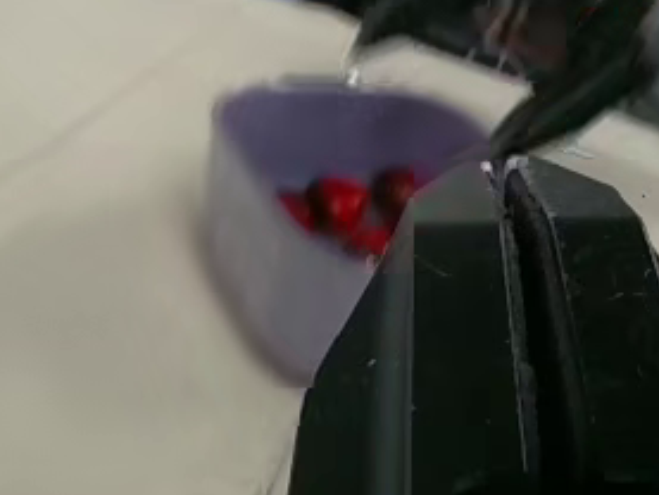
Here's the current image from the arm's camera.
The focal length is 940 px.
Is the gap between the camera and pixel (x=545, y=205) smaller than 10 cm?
yep
